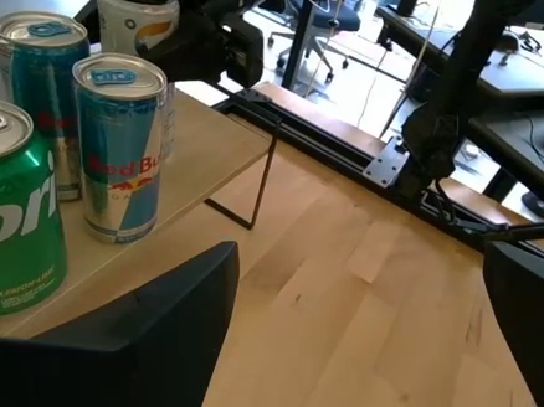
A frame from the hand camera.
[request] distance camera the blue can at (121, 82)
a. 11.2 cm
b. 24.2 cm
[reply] b. 24.2 cm
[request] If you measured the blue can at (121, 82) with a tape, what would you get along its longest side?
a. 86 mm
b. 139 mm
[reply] b. 139 mm
